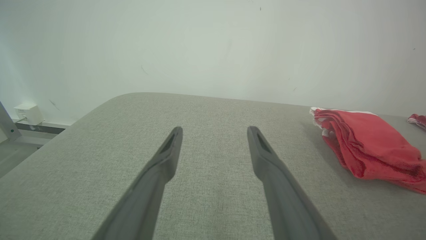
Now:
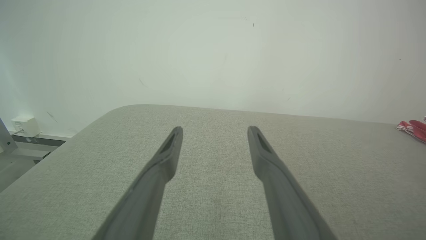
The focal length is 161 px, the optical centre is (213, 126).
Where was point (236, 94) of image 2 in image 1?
[241, 83]
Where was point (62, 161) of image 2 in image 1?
[61, 148]
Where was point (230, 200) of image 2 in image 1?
[233, 190]
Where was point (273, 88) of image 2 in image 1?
[279, 77]
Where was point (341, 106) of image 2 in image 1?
[350, 97]
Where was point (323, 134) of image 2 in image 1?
hidden
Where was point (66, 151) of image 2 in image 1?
[65, 138]
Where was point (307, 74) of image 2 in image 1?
[315, 63]
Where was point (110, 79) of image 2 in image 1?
[112, 66]
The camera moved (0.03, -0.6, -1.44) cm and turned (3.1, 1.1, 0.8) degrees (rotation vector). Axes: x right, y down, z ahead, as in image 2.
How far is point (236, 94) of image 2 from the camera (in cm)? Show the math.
In image 1: (241, 83)
Lens distortion: small
Corrected for the turn = (241, 83) rotated by (-3.1, -1.1, -0.8) degrees = (237, 92)
Shift in y = 92 − 94 = -2 px, too small to triangulate
Estimated depth ≈ 64.9 cm
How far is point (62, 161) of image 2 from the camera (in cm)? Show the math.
In image 1: (61, 148)
Lens distortion: too large to triangulate
Estimated depth ≈ 27.4 cm
